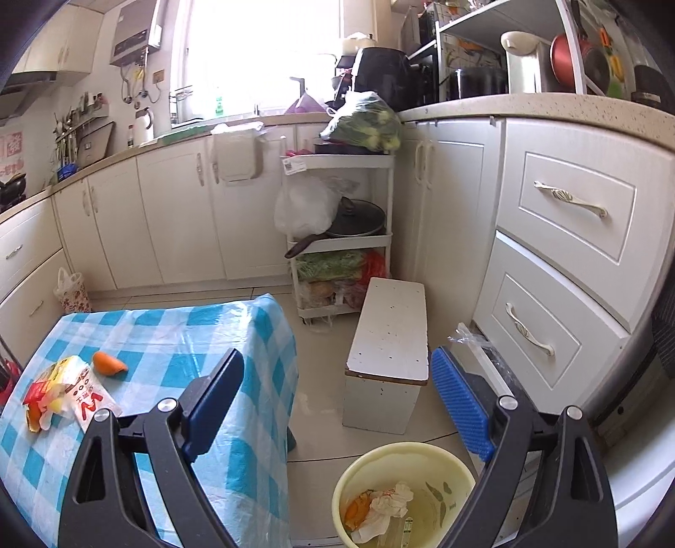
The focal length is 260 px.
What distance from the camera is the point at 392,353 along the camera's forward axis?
1.734 ft

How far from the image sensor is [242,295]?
3.897ft

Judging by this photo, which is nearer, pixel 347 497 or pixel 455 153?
pixel 347 497

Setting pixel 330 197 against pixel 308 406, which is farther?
pixel 330 197

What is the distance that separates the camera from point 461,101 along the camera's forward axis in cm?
42.2

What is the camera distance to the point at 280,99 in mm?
1214

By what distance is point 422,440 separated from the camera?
57.6 cm

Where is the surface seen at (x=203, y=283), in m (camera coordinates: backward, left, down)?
(-1.157, 0.660, 0.002)

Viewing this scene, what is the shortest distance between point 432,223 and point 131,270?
1.41 m

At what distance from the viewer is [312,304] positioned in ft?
3.20

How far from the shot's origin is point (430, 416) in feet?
2.10

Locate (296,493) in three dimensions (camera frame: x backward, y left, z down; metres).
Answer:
(-0.460, 0.097, 0.501)

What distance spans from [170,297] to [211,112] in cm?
114.5

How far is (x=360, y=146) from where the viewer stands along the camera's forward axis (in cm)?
70.9

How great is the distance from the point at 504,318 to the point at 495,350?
77 mm

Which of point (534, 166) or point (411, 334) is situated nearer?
point (534, 166)

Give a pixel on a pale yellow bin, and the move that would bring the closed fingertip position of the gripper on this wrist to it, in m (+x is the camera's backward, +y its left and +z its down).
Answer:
(403, 493), offset (-0.234, -0.125, 0.369)

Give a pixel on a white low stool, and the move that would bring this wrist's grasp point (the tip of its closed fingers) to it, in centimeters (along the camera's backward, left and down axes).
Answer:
[390, 342], offset (-42.9, -11.7, 9.5)

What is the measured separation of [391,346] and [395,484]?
0.30 m

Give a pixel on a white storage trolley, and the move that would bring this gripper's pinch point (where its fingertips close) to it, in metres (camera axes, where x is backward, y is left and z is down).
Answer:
(338, 236), offset (-0.725, -0.001, -0.189)
